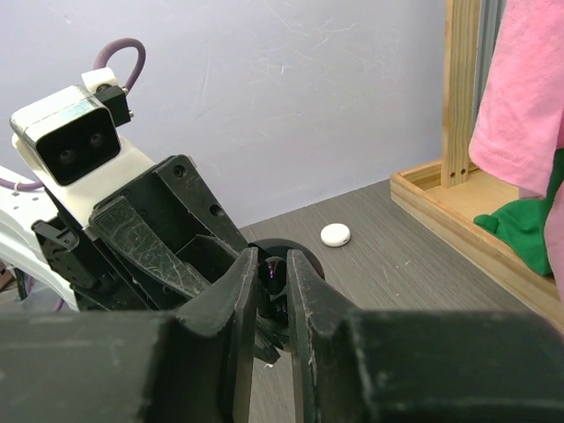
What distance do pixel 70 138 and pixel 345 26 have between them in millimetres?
584

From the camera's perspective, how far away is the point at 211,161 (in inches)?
26.72

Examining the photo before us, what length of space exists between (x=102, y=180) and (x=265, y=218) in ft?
1.84

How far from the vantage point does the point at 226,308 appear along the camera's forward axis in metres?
0.08

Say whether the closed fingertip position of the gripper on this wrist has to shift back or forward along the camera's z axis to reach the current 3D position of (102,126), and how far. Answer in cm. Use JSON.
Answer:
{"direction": "forward", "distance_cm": 3.6}

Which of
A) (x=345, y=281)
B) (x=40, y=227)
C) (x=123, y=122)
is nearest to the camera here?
(x=123, y=122)

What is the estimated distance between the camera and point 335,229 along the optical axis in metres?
0.58

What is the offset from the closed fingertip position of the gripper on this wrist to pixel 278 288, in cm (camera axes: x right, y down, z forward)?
(0.3, 1.5, 0.4)

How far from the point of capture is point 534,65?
21.3 cm

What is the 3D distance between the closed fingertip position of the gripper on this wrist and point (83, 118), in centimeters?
11.9

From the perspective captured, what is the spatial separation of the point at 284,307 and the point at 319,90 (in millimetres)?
583

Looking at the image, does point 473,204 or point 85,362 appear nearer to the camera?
point 85,362

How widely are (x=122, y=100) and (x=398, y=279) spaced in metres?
0.41

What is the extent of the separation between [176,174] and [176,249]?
1.84 inches

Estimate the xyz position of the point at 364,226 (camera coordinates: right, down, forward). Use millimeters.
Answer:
(151, 18, 602)

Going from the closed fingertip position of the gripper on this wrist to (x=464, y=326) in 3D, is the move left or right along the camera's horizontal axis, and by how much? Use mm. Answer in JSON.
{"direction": "right", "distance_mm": 20}

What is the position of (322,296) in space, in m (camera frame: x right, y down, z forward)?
(0.012, 0.021, 0.091)

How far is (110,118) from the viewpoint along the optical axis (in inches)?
7.32

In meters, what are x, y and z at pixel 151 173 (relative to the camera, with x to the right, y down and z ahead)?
(-0.075, -0.025, 0.206)

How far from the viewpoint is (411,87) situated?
2.300ft

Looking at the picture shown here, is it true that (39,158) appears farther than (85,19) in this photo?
No

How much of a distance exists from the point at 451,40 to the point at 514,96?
34.9cm

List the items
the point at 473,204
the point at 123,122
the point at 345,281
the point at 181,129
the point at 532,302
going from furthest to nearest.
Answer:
the point at 181,129, the point at 473,204, the point at 345,281, the point at 532,302, the point at 123,122

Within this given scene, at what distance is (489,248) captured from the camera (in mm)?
432

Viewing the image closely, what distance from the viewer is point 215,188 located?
2.326ft

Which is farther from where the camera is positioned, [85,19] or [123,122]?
[85,19]

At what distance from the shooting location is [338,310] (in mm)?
80
